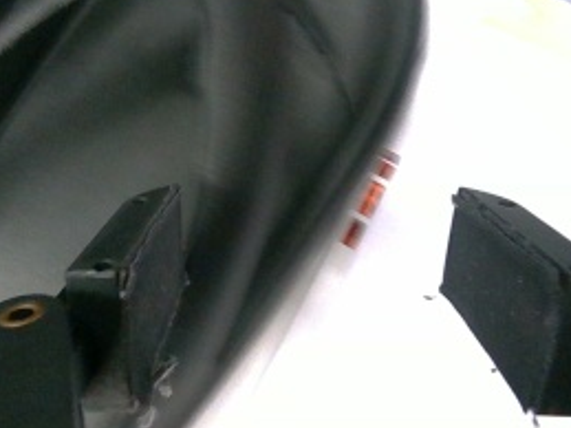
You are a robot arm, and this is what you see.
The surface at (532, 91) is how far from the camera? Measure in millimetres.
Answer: about 347 millimetres
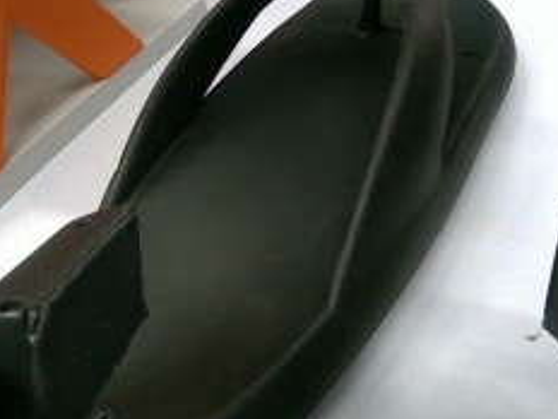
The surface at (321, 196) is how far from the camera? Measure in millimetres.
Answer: about 171 millimetres
